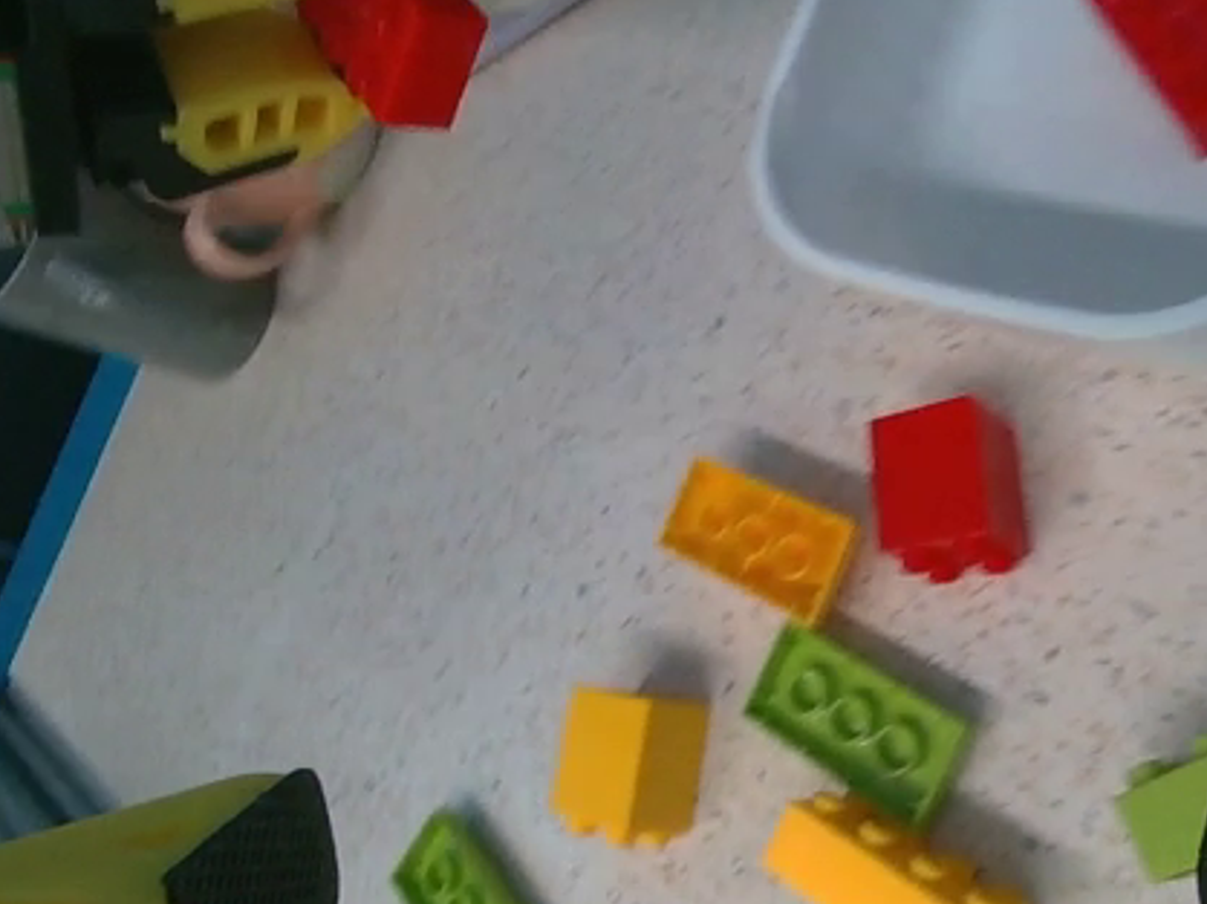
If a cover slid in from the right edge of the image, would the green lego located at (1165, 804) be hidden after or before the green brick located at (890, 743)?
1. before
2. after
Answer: 1
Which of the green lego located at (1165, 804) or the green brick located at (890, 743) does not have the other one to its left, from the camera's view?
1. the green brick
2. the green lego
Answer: 1
